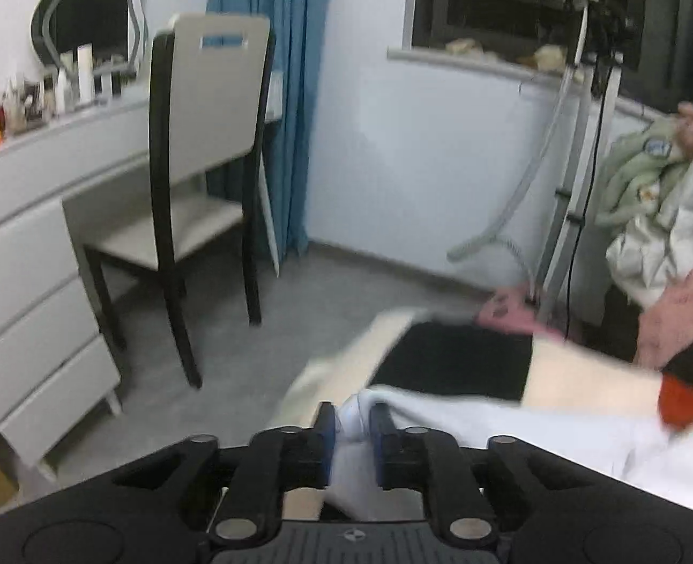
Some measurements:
Does pixel (363,278) sit beyond the 0.71 m mark from the camera? Answer yes or no.
Answer: yes
the depth at pixel (440,190)?
Answer: Around 1.228 m.
How far is pixel (329,209) located from pixel (635,121)?
Answer: Estimated: 1.066 m.
Who is nearer to the camera, pixel (548,275) or pixel (329,209)?
Answer: Closer: pixel (548,275)
Please give distance of pixel (237,374) from pixel (363,278).
Answer: Approximately 0.611 m.
Quick one: depth of pixel (635,121)?
Answer: Somewhere near 0.815 m.
